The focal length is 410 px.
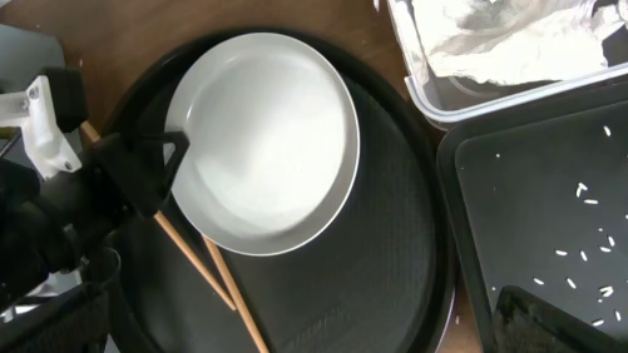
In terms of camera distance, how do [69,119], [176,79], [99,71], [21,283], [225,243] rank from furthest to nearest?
1. [99,71]
2. [176,79]
3. [225,243]
4. [69,119]
5. [21,283]

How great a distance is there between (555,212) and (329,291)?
0.578 feet

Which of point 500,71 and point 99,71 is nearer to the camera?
point 500,71

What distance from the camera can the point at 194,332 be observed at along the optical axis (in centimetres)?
39.1

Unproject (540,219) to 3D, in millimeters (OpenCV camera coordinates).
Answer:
(153, 29, 282)

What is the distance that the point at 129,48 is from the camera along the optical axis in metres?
0.413

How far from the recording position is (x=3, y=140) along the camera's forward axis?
1.213 ft

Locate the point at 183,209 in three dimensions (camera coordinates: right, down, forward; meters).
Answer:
(-0.118, 0.030, 0.366)

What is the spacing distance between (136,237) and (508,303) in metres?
0.395

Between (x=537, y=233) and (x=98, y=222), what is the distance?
301mm

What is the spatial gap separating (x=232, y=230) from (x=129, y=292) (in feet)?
0.486

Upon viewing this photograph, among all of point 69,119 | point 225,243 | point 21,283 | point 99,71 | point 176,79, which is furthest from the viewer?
point 99,71

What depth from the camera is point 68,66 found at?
1.469 ft

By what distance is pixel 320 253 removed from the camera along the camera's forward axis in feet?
1.118

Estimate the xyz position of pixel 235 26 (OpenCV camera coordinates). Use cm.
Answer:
(-7.3, -13.8, 36.6)

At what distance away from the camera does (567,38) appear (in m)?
0.227

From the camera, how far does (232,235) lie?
1.190 ft

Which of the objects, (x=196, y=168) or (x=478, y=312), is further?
(x=196, y=168)

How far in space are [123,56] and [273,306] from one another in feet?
0.976

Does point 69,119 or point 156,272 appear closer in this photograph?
point 69,119

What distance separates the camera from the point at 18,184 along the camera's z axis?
0.791 ft

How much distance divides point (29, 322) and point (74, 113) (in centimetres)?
25.8

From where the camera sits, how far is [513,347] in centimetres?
9.0
